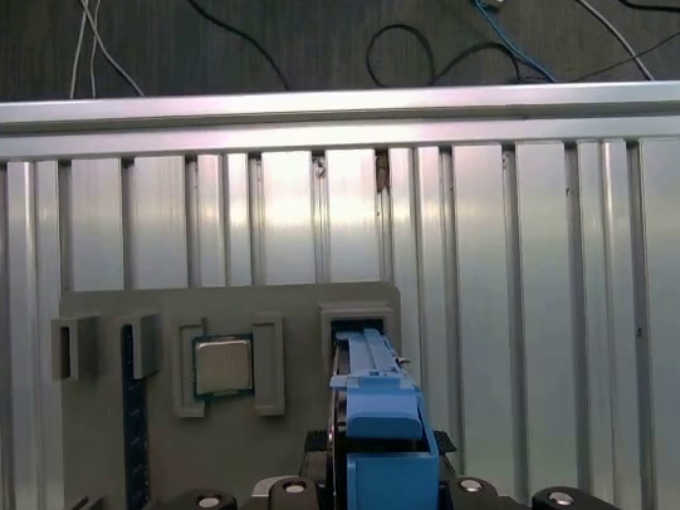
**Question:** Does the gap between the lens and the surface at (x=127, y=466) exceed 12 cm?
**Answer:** yes

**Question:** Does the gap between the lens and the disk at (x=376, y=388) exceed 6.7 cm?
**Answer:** yes

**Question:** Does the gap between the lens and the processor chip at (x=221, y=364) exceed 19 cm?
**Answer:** yes

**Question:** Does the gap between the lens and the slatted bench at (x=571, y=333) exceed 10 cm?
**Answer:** yes

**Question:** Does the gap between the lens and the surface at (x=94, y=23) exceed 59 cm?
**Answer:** yes

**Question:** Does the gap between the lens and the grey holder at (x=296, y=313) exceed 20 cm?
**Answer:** yes

